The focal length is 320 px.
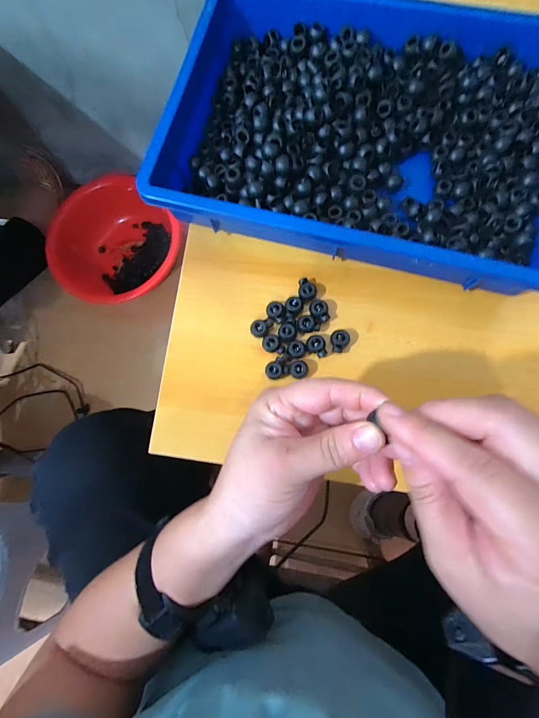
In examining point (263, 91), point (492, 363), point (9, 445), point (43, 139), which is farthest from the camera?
point (9, 445)

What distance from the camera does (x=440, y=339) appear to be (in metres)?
0.301

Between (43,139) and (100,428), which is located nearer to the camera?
(100,428)

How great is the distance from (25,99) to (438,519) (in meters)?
0.920

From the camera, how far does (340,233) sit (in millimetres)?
272

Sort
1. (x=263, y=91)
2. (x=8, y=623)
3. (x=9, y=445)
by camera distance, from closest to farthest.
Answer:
(x=263, y=91)
(x=8, y=623)
(x=9, y=445)

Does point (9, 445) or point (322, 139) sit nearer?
point (322, 139)

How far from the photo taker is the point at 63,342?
2.854 feet

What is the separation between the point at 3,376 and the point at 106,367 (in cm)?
33.2

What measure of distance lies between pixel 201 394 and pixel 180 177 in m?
0.220

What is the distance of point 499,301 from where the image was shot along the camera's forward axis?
0.982ft

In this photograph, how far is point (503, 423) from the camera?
0.121m

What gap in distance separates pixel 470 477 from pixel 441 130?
348mm

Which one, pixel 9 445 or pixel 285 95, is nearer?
pixel 285 95

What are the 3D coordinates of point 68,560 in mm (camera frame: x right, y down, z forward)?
(-204, 205, 325)

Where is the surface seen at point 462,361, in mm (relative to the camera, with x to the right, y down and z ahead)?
(179, 2, 297)

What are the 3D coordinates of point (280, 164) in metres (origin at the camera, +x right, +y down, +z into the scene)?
(0.010, -0.178, 0.292)

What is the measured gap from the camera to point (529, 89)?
0.293m

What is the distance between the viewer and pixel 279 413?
18.3cm

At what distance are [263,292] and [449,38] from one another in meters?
0.293

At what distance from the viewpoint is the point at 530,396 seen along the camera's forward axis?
0.951 ft

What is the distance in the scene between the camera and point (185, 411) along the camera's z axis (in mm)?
306

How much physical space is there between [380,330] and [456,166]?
17.7 cm
